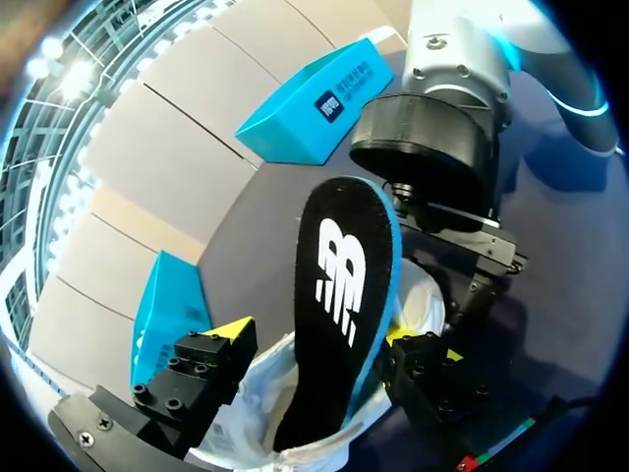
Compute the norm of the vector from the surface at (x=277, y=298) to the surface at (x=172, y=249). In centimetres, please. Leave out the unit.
184.9
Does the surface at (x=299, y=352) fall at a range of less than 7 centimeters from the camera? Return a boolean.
False
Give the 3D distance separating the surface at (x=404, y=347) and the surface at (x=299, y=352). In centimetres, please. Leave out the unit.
8.8
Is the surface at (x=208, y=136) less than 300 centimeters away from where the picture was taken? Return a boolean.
True
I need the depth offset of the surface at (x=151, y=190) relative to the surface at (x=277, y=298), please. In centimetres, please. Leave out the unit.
99.2
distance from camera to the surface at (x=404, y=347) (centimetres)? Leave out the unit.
6.7
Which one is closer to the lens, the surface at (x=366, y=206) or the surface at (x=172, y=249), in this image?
surface at (x=366, y=206)
